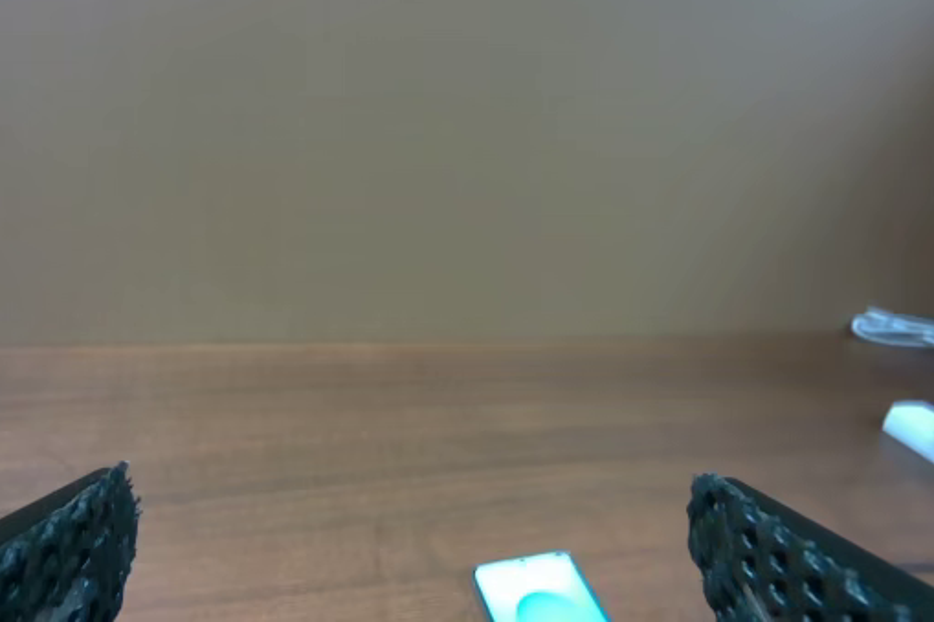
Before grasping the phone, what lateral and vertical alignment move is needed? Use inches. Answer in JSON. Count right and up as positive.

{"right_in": 2.6, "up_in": -10.0}

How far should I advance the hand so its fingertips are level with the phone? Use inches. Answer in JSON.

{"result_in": 7.1}

